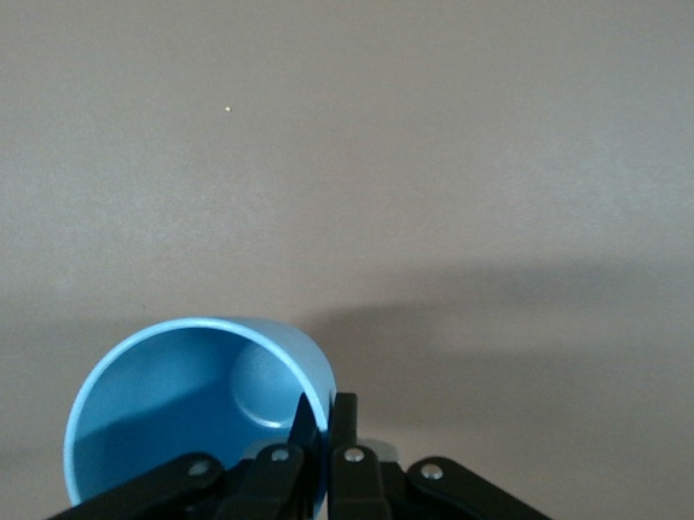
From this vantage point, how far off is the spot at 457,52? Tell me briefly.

29.7 cm from the camera.

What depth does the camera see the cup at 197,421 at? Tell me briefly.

Depth: 20.0 cm.

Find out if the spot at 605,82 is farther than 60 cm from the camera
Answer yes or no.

no

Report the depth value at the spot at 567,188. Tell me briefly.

About 30.2 cm.

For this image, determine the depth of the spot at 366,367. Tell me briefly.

Approximately 30.1 cm.

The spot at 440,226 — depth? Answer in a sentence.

It's about 30.0 cm away.

